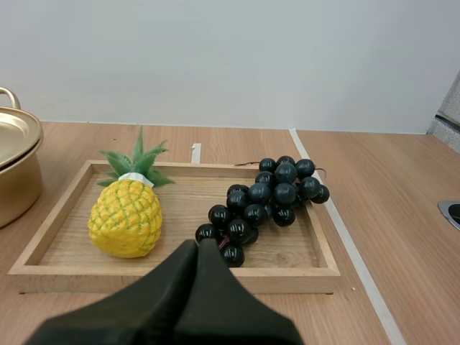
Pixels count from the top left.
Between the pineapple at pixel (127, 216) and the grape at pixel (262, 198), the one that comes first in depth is the pineapple.
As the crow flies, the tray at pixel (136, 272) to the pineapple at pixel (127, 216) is 0.05 meters.
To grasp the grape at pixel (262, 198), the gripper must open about 0.02 meters.
